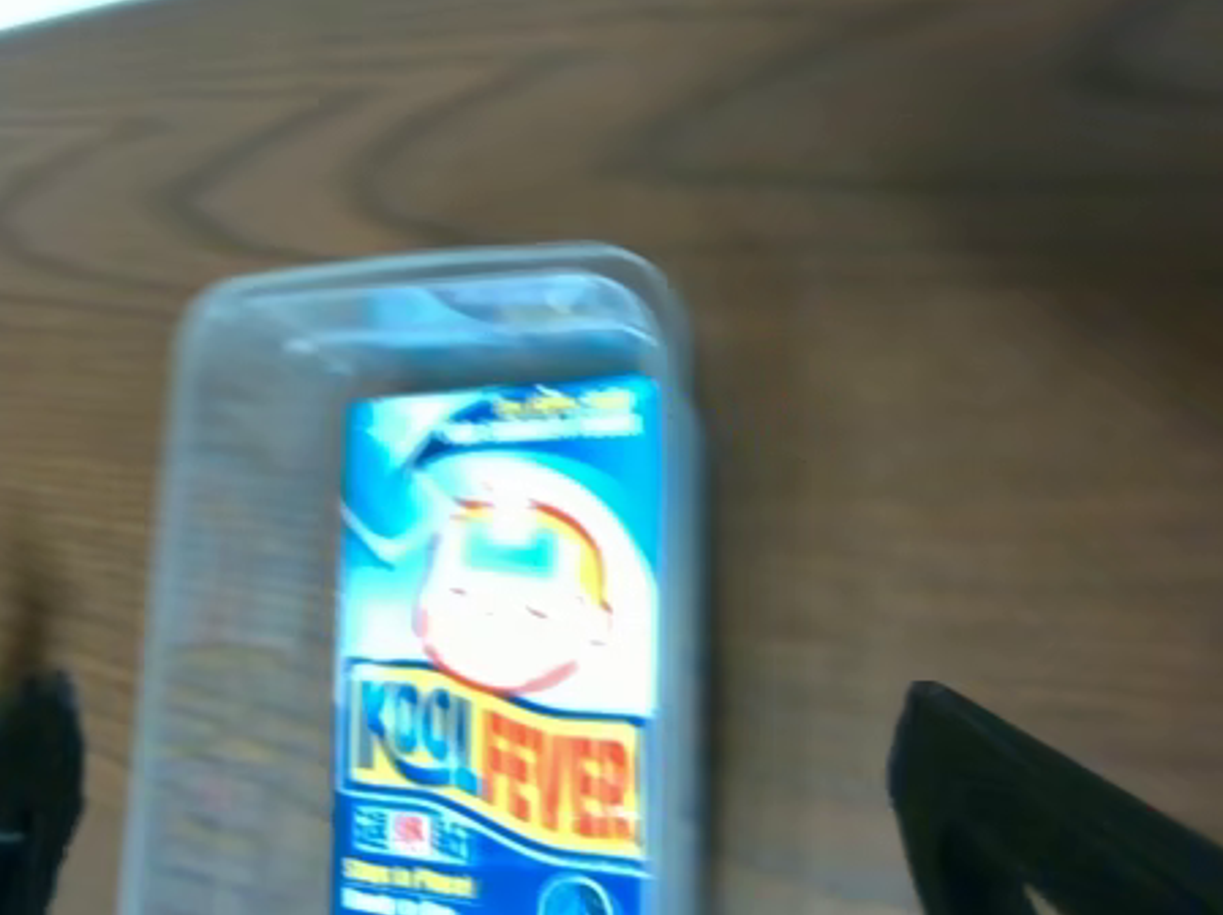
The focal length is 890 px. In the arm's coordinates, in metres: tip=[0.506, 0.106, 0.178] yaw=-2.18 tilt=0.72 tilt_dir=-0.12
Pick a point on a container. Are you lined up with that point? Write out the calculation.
Container: at (418, 712)
Spot straight below the gripper: (727, 654)
Error right in the image ≈ -0.086 m
Error up in the image ≈ -0.017 m
Image right, in the arm's axes = (cos(yaw), sin(yaw)) = (cos(-2.18), sin(-2.18)) = (-0.572, -0.820)
Image up, in the arm's axes = (-sin(yaw), cos(yaw)) = (0.820, -0.572)
Move = error right * image right + error up * image up = -0.086 * (-0.572, -0.820) + (-0.017) * (0.820, -0.572) = (0.035, 0.080) m
Target = tip + move = (0.506, 0.106) + (0.035, 0.080) = (0.541, 0.186) m
Length of the move = sqrt(0.035^2 + 0.080^2) = 0.087 m
Lined up (within 0.02 m)? 0.087 >= 0.02, so no
